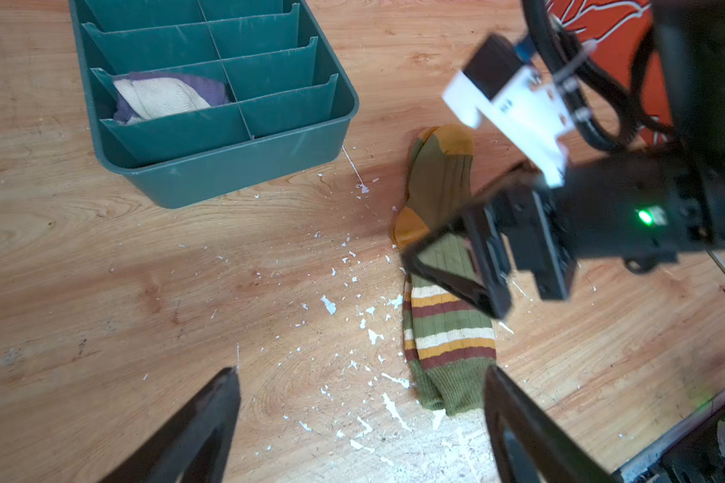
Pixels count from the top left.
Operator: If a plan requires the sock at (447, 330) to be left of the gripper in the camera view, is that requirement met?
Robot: No
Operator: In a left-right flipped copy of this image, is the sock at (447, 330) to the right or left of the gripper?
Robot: Left
